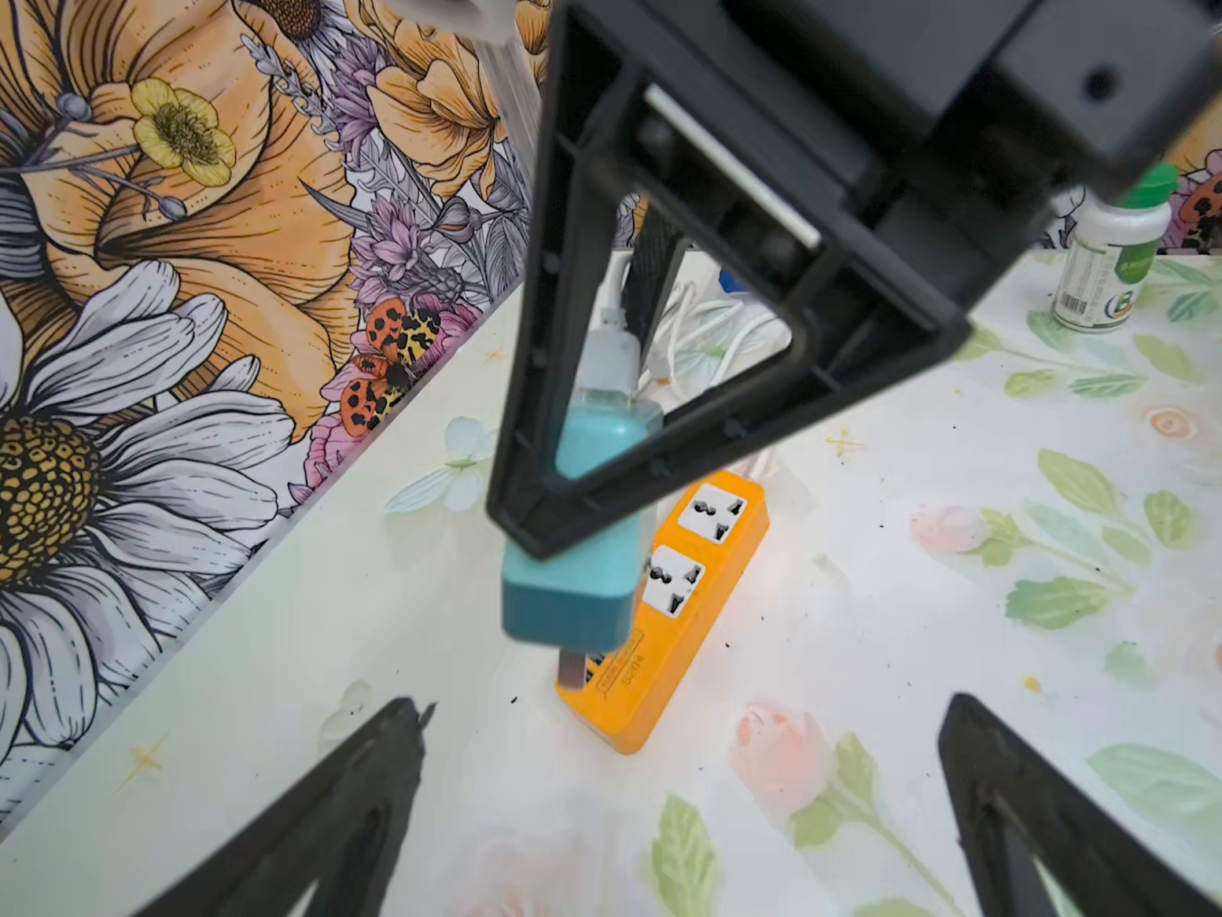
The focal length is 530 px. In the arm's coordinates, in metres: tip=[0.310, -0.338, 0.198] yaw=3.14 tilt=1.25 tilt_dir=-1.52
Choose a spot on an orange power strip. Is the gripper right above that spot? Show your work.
Orange power strip: at (711, 535)
Spot straight below the gripper: (770, 883)
Error right in the picture ≈ -0.016 m
Error up in the picture ≈ 0.154 m
Picture right, in the arm's axes = (cos(yaw), sin(yaw)) = (cos(3.14), sin(3.14)) = (-1.000, 0.002)
Picture up, in the arm's axes = (-sin(yaw), cos(yaw)) = (-0.002, -1.000)
Move = error right * picture right + error up * picture up = -0.016 * (-1.000, 0.002) + 0.154 * (-0.002, -1.000) = (0.016, -0.154) m
Goal = tip + move = (0.310, -0.338) + (0.016, -0.154) = (0.326, -0.492) m
Distance to move = sqrt(0.016^2 + (-0.154)^2) = 0.155 m
Lined up (within 0.02 m)? 0.155 >= 0.02, so no
